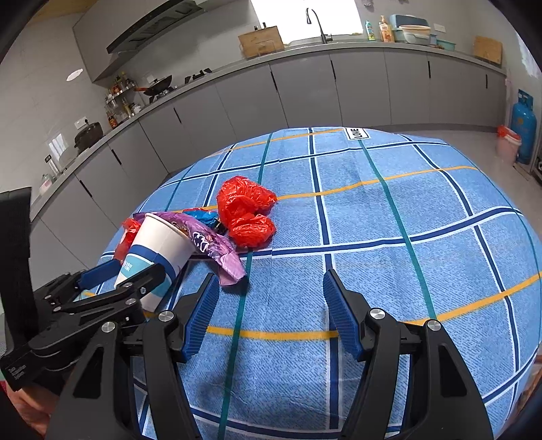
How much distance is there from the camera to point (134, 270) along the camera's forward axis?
0.163 metres

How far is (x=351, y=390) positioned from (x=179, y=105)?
1.839 meters

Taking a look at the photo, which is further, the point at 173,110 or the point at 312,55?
the point at 173,110

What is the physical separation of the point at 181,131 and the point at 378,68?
1.661 meters

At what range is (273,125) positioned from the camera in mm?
1504

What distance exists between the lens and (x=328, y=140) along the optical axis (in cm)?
30.8

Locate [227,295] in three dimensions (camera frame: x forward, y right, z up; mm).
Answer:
(181, -37, -67)

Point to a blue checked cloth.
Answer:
(373, 288)

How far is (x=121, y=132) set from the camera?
1291 millimetres

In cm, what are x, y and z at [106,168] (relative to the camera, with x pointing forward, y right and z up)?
(116.8, -119.2, 39.9)

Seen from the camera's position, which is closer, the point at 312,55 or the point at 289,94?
the point at 312,55

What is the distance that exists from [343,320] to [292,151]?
28.0 cm

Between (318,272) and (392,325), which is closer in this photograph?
(392,325)

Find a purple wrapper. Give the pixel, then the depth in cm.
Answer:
[217, 249], 17.7 cm

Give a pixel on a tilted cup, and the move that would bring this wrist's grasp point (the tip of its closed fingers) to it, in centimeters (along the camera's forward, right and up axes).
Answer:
(159, 250), offset (4.8, -10.3, 1.0)

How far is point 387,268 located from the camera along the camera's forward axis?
0.495ft

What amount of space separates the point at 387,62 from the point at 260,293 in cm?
170.0

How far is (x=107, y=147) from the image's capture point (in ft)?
3.821

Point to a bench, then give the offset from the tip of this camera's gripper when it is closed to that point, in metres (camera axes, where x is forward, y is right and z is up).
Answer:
(390, 220), offset (0.051, 0.118, 0.038)

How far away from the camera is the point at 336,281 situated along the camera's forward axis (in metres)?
0.100

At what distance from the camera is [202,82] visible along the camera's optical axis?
1.250 meters
